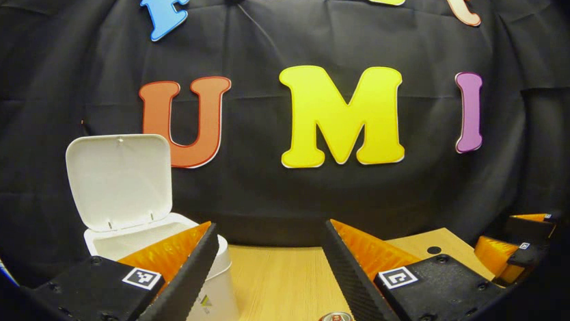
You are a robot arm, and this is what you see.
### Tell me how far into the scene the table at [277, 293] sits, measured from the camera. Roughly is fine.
475 millimetres.

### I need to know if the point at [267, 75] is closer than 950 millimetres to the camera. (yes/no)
Yes.

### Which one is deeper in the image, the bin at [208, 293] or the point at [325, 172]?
The point at [325, 172].

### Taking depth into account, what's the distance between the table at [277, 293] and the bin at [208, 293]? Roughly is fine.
289 millimetres.

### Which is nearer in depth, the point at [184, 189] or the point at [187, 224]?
The point at [187, 224].

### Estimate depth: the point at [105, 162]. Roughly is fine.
253 millimetres.

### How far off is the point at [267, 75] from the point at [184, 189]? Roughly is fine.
440 millimetres.

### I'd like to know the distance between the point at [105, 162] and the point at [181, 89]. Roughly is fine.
395 millimetres.

